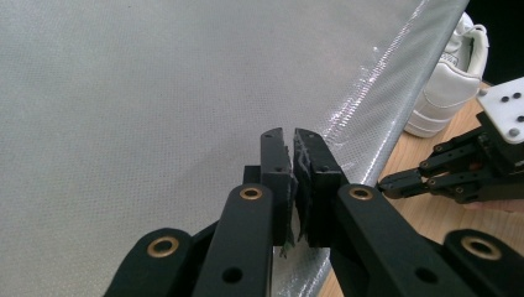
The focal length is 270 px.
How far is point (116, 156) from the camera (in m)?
0.124
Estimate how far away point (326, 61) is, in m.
0.155
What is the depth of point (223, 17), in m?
0.161
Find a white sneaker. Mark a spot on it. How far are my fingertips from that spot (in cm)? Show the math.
Where the fingertips would meet: pixel (286, 153), depth ≈ 11.2 cm
White sneaker: pixel (454, 83), depth ≈ 29.9 cm
Ahead = object depth - fingertip depth = 29.9 - 11.2 = 18.7 cm
Right of the fingertips ≈ 20.6 cm
Down from the fingertips ≈ -7.5 cm
Distance = √(ahead² + right² + down²) = √(18.7² + 20.6² + (-7.5)²) = 28.8 cm
